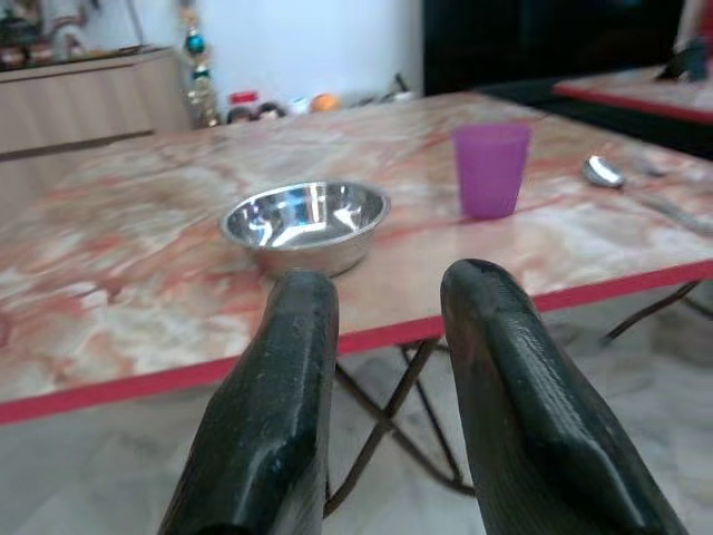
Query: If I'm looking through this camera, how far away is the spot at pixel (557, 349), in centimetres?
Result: 7.1cm
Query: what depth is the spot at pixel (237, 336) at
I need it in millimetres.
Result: 329mm
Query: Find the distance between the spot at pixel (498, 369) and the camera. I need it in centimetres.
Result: 6.9cm
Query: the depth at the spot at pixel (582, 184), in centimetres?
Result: 51.7cm
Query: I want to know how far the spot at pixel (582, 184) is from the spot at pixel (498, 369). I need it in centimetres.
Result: 51.8cm
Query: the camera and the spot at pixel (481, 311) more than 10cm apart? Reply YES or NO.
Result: NO
